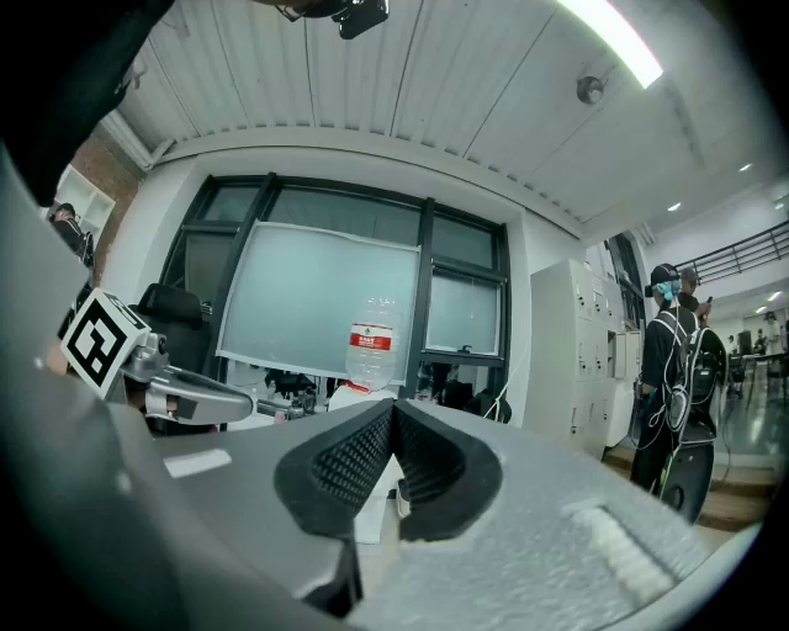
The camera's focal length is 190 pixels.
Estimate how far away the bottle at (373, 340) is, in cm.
82.5
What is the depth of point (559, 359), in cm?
102.1
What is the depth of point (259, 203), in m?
1.39
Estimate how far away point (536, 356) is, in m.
1.22
